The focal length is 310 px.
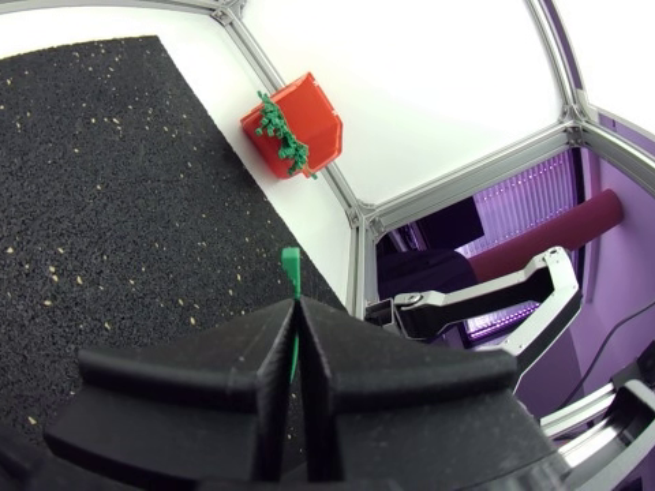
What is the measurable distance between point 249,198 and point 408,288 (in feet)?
2.807

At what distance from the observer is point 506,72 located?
0.623 m

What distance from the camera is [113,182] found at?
21.6 centimetres

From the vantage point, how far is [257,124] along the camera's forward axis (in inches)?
18.98

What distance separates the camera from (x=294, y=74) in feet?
2.275

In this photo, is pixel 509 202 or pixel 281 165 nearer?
pixel 281 165

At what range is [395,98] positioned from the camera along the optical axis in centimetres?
71.0

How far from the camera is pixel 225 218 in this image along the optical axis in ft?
1.153

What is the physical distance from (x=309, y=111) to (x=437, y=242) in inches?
69.50

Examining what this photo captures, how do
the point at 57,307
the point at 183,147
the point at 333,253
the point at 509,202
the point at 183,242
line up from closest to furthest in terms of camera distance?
1. the point at 57,307
2. the point at 183,242
3. the point at 183,147
4. the point at 333,253
5. the point at 509,202

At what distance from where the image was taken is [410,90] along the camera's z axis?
0.692m

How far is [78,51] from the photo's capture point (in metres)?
0.191

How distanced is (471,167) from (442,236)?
1.430m

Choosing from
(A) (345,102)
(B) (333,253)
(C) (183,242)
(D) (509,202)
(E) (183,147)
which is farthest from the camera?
(D) (509,202)

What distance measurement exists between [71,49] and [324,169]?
66.4 centimetres

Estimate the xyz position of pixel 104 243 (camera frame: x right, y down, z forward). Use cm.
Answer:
(-17.0, 0.1, 19.3)

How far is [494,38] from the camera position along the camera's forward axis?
1.885ft

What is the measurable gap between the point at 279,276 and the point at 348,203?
485 mm

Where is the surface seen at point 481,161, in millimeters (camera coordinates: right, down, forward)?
(430, -222, 761)

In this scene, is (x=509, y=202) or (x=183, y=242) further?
(x=509, y=202)

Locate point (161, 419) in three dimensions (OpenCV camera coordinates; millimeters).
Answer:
(-21, 24, 32)

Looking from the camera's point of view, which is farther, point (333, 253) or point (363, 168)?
point (363, 168)

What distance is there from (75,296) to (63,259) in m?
0.028
